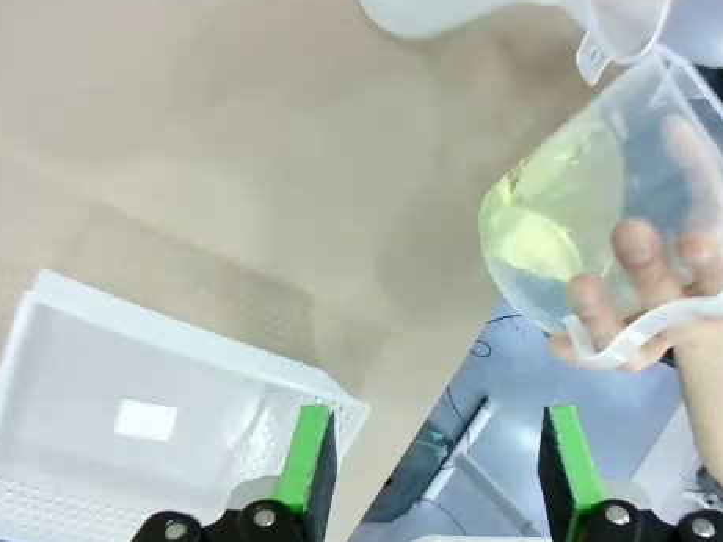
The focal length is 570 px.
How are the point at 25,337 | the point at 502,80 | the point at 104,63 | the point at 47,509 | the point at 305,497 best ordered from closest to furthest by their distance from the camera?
the point at 305,497 → the point at 104,63 → the point at 25,337 → the point at 47,509 → the point at 502,80

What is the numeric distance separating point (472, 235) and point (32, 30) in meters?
0.414

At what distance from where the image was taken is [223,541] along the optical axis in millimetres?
99

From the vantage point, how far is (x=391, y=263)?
0.507 metres

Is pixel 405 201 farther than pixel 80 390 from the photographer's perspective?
Yes

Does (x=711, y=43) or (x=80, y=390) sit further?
(x=711, y=43)

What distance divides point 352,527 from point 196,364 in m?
0.299

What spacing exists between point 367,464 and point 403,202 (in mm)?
282

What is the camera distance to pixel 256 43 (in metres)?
0.386

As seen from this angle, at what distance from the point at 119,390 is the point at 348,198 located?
0.245m

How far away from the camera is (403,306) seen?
1.740ft

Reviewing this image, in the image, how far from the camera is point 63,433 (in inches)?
16.37

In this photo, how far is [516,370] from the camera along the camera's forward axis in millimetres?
1976

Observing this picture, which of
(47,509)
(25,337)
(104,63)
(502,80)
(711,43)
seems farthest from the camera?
(711,43)

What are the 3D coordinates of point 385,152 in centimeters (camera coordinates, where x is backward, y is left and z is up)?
(-46.4, -1.8, 9.7)

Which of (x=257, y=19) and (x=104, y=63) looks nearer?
(x=104, y=63)

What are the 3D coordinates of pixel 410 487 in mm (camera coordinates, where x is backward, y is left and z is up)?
(-1381, -117, -553)

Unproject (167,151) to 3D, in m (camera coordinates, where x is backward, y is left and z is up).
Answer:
(-0.386, 0.139, 0.085)

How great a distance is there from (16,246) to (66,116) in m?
0.097

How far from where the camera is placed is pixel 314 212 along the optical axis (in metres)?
0.455

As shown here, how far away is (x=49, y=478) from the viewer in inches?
16.56

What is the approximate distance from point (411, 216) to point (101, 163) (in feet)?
0.861

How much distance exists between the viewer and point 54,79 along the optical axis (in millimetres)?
331
